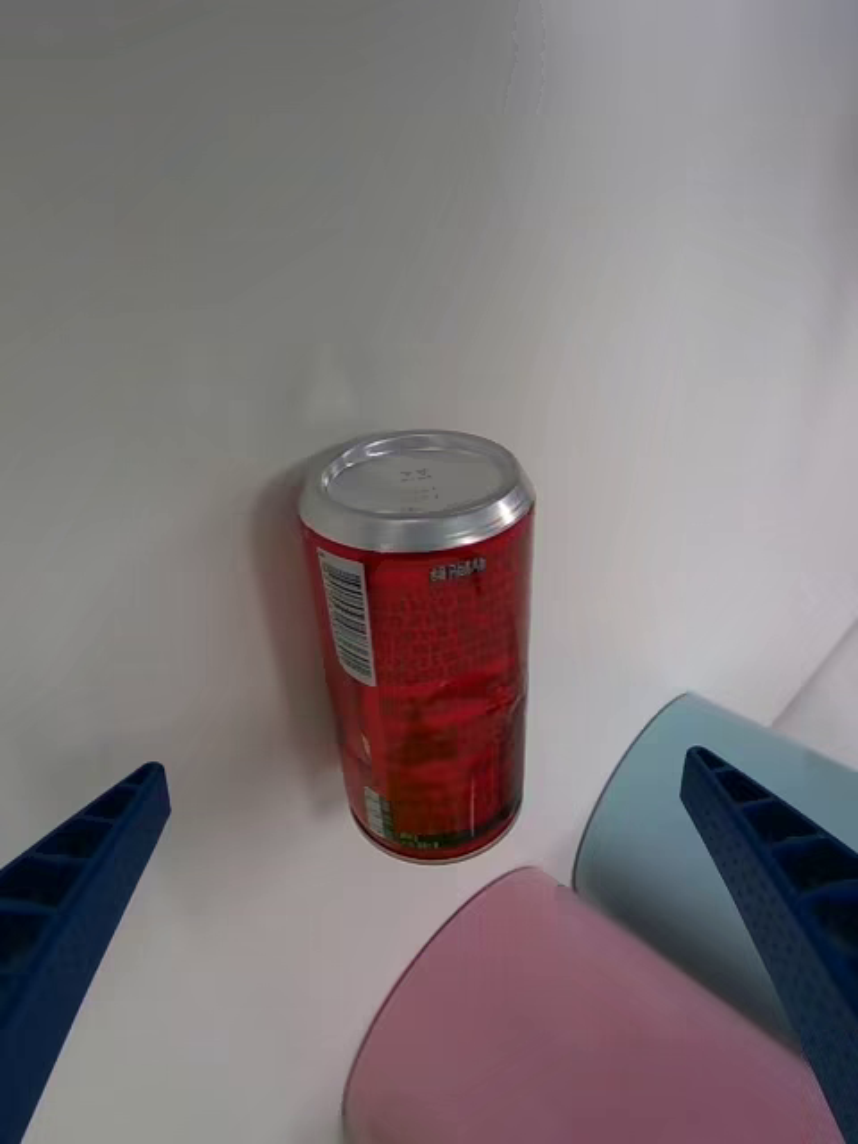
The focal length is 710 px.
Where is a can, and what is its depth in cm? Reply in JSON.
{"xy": [420, 578], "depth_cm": 13.8}
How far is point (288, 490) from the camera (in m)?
0.163
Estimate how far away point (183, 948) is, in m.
0.195
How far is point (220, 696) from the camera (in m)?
0.171
